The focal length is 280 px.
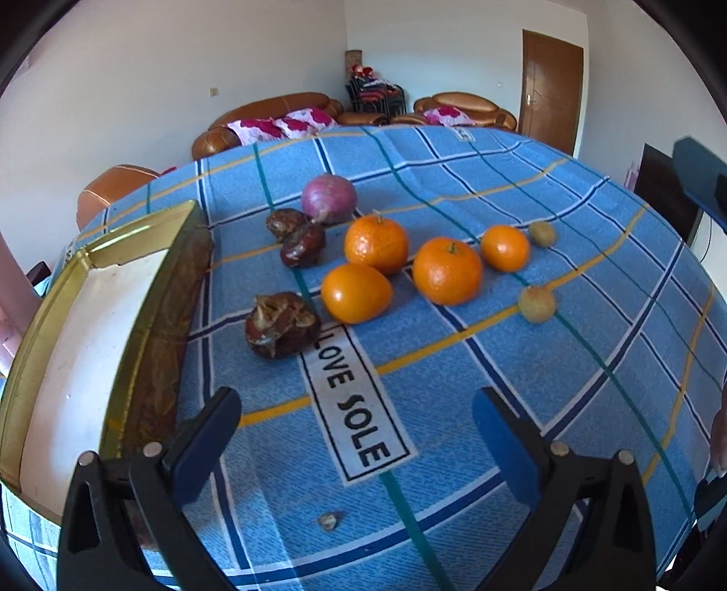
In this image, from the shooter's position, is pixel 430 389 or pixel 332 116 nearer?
pixel 430 389

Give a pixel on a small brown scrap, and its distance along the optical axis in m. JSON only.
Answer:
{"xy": [328, 521], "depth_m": 0.093}

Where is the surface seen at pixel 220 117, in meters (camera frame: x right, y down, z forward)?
(-1.304, -1.866, 1.959)

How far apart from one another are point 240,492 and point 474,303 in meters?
0.178

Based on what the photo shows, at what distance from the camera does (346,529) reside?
9.1 cm

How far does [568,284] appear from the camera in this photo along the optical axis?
0.183m

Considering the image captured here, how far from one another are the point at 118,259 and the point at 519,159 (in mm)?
584

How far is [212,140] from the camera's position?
71.43 inches

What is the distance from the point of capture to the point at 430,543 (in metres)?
0.083

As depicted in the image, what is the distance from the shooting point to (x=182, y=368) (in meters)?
0.156

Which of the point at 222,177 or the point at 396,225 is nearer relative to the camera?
the point at 396,225

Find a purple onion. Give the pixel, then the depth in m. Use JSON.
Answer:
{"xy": [328, 198], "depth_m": 0.229}

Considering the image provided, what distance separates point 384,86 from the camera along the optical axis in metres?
2.777

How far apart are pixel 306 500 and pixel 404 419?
6.1 cm

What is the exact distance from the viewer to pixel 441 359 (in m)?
0.149

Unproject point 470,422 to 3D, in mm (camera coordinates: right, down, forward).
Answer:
(57, 55, 122)

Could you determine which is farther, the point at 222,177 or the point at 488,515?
the point at 222,177

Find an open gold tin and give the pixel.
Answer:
[91,346]

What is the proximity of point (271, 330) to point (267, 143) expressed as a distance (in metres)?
0.281

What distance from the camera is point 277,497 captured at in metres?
0.101
